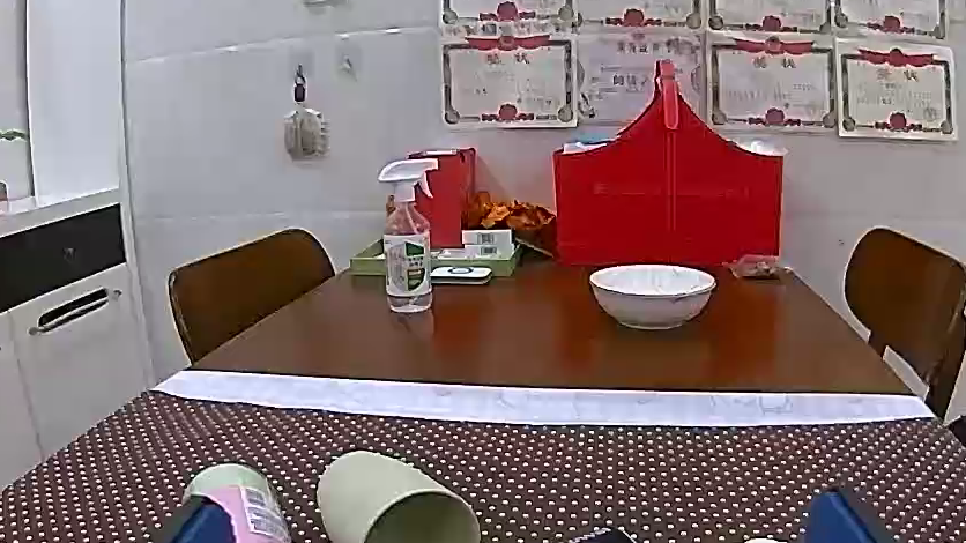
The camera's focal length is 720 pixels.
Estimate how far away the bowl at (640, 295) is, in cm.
94.3
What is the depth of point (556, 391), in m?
0.73
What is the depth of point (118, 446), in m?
0.59
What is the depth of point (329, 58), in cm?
146.7
